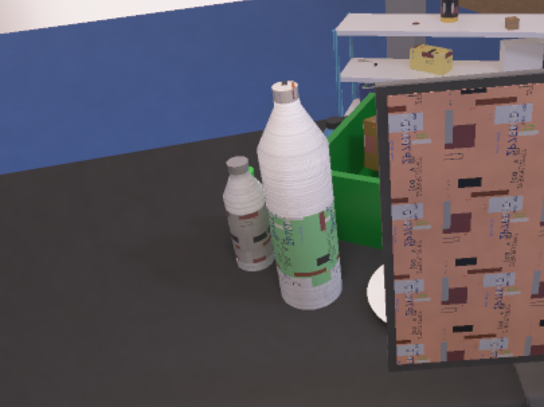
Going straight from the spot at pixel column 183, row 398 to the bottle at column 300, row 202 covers 10.7 in.
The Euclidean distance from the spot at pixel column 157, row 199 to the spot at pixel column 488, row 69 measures 52.1 in.
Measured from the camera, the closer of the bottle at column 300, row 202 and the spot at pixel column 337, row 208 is the bottle at column 300, row 202.
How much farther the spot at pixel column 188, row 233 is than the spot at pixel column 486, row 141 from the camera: 21.7 in.
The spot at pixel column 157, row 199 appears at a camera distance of 44.2 in.
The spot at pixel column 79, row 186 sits 47.4 in from the camera.
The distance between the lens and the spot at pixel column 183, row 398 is 28.7 in.
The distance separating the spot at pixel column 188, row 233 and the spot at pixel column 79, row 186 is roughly 12.2 in.
